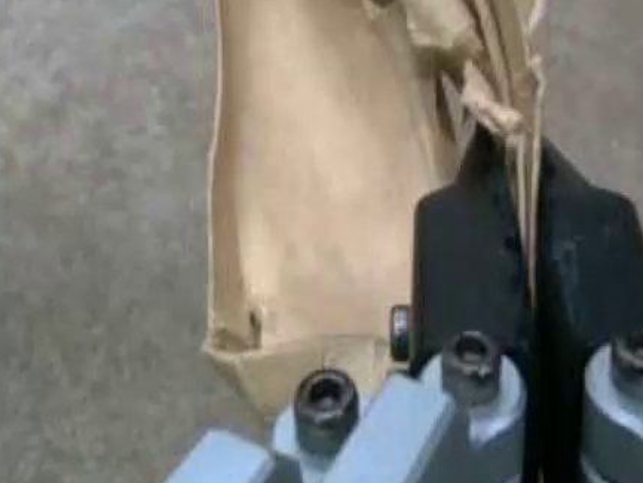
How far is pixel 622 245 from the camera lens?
10.4 cm

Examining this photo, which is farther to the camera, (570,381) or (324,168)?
(324,168)

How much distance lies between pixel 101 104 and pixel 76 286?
6.4cm

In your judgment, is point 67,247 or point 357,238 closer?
point 357,238

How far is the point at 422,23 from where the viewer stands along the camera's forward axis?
130mm

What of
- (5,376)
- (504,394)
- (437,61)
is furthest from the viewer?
(5,376)

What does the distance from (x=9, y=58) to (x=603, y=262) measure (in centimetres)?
26.6

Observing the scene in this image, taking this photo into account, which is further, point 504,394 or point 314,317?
point 314,317

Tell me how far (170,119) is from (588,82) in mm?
199

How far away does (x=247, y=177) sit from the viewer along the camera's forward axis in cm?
15.8

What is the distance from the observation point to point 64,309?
26.0cm

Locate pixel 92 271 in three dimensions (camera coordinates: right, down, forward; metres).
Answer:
(-0.077, 0.007, 0.267)

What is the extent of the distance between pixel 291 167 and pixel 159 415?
11.5 centimetres

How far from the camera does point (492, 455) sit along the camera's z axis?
8.6 cm

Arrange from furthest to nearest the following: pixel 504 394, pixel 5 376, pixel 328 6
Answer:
1. pixel 5 376
2. pixel 328 6
3. pixel 504 394

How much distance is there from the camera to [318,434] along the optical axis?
87 millimetres

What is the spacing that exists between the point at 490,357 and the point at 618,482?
20 millimetres

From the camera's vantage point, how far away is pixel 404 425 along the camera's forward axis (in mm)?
77

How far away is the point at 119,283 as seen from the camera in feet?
0.873

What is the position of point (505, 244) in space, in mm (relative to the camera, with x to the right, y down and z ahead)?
(28, 0, 107)

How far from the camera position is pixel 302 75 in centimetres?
15.7

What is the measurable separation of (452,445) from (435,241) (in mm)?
34

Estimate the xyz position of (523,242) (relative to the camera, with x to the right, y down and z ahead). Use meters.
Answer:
(0.033, 0.000, 0.113)
